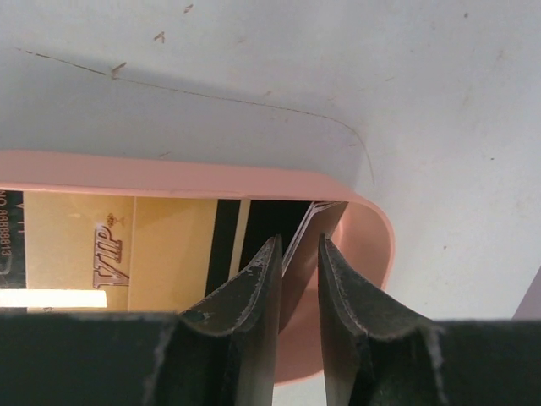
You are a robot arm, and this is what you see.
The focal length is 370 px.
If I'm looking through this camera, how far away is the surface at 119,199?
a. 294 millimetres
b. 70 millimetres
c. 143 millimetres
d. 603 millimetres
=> c
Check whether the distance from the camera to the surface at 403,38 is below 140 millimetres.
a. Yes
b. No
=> b
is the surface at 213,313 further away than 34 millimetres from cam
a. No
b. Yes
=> b
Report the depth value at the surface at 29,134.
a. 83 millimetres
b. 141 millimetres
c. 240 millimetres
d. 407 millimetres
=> b
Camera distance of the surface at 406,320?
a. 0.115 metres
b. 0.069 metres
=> b
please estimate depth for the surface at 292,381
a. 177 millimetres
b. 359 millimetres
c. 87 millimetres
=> a
